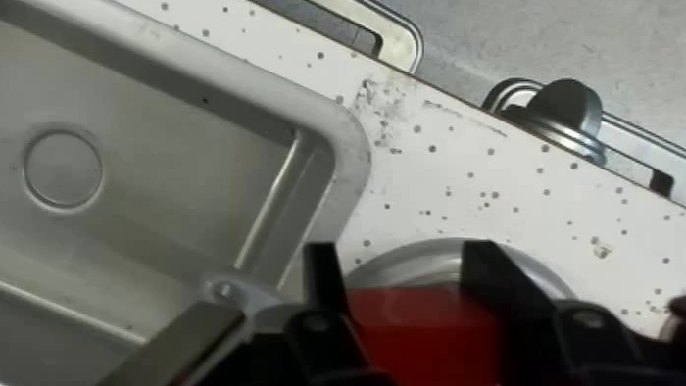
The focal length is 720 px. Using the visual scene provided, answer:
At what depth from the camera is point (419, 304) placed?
15.2 centimetres

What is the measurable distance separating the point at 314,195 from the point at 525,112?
0.11m

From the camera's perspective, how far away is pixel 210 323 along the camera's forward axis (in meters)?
0.12

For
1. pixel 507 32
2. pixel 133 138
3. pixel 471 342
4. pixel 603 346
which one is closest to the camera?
pixel 603 346

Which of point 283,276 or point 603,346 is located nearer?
point 603,346

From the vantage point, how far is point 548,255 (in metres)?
0.32

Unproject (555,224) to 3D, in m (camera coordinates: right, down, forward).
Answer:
(0.091, 0.014, 0.318)

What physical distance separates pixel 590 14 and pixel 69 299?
2.493 feet

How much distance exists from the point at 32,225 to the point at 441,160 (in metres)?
0.21

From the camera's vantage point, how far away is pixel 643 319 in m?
0.33

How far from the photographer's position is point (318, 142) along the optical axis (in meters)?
0.31

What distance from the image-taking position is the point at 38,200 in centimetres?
36.2

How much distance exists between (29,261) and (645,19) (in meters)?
0.82

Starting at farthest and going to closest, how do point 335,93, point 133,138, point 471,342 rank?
1. point 133,138
2. point 335,93
3. point 471,342

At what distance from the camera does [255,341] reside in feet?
0.40

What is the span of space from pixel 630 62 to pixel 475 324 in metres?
0.89

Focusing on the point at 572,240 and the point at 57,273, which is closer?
the point at 572,240

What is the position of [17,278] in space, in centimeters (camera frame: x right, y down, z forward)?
(-17.4, 4.6, 37.1)

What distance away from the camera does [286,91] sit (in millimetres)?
290

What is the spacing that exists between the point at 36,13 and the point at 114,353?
175mm

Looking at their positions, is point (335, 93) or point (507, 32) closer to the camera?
point (335, 93)

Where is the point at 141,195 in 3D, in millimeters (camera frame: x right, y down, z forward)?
(-105, 1, 368)

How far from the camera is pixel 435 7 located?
35.19 inches
